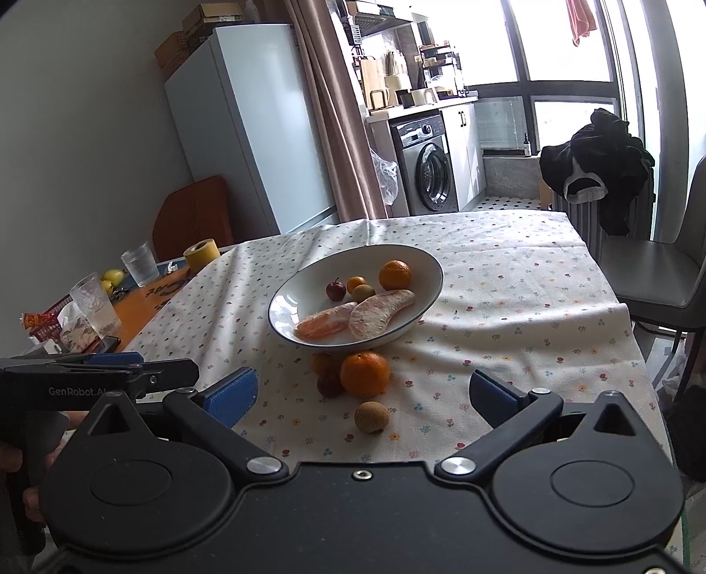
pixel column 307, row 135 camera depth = 124 cm
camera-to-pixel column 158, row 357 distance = 42 cm
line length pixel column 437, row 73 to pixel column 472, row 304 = 282 cm
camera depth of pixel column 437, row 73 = 237 cm
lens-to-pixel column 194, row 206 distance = 124 cm
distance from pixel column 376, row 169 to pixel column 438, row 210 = 74 cm
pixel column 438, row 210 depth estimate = 203 cm
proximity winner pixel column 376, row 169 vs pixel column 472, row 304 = pixel column 472, row 304
